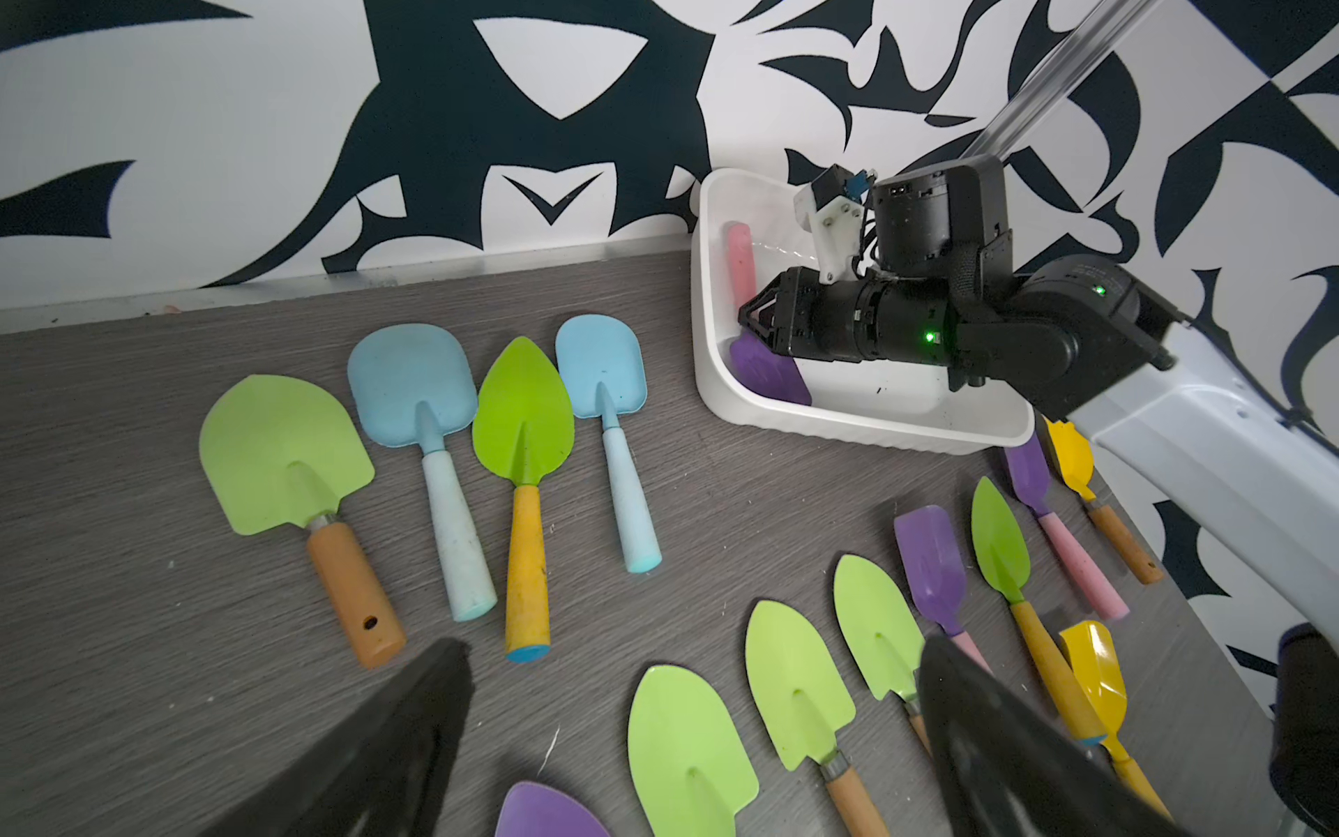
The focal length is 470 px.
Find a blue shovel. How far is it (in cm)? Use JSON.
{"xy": [602, 370], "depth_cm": 38.6}
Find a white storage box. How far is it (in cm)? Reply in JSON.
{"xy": [881, 402], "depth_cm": 49.9}
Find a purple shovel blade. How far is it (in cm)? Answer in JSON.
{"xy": [927, 545], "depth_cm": 41.9}
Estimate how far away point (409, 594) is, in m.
0.29
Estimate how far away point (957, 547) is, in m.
0.43
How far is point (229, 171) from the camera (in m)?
0.29
